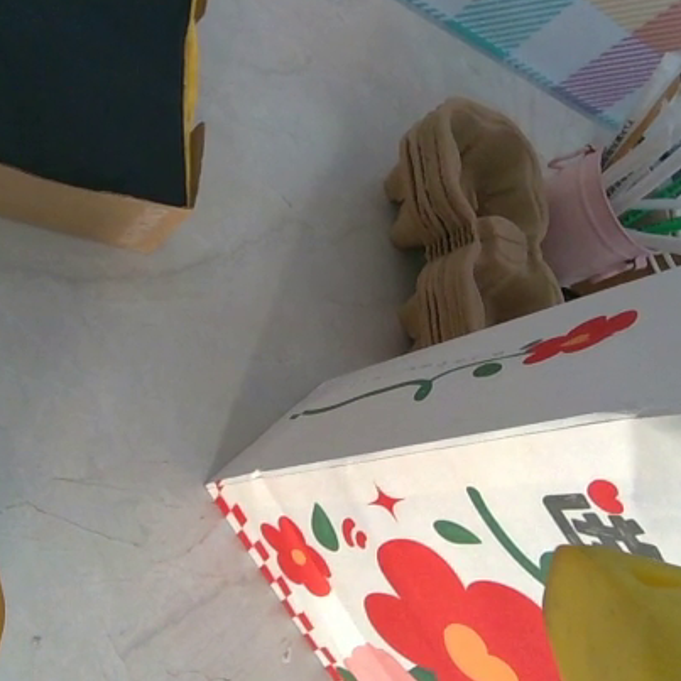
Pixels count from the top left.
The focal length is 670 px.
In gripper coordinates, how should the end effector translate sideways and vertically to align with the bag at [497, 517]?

It's 7.6 cm right and 7.9 cm down.

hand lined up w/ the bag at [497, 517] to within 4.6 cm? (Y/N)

N

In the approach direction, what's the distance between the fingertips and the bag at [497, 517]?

10.1 cm ahead.

